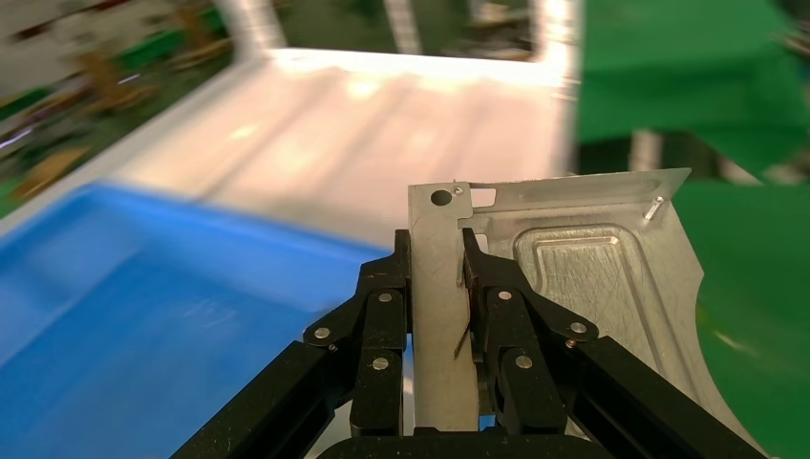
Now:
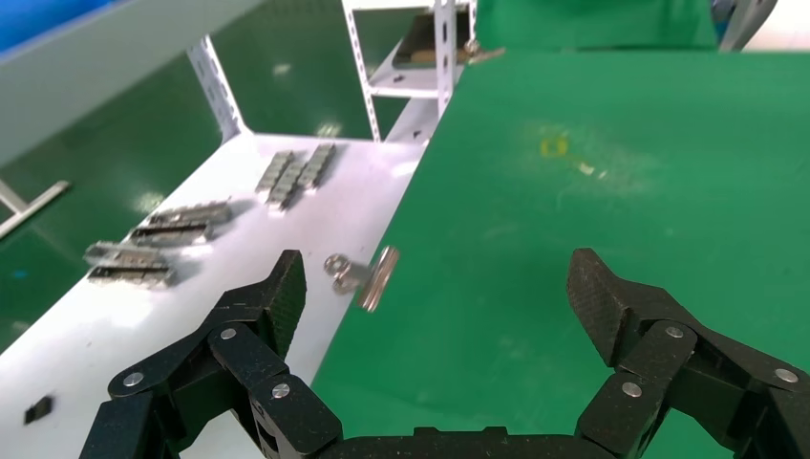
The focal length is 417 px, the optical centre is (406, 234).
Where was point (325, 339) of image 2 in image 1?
out of view
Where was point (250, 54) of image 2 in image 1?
hidden
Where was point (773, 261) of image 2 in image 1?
out of view
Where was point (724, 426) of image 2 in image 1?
on the gripper
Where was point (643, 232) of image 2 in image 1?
out of view
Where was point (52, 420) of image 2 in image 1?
out of view
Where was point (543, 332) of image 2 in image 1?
out of view
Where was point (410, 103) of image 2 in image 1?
hidden
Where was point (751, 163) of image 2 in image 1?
out of view
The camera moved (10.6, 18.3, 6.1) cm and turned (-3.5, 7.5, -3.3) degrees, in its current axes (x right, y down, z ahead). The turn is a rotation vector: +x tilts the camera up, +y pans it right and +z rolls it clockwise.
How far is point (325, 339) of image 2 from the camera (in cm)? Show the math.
Same point in image 1: out of view, so can't triangulate
Depth by eye ≈ 47.7 cm
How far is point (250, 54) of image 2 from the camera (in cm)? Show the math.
Same point in image 1: hidden, so can't triangulate
Depth by eye ≈ 301.8 cm
